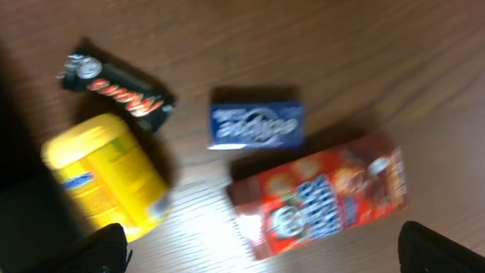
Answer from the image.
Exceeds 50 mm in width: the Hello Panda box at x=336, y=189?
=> Yes.
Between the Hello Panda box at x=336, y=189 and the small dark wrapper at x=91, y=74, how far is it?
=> 212 mm.
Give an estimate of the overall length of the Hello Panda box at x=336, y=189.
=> 144 mm.
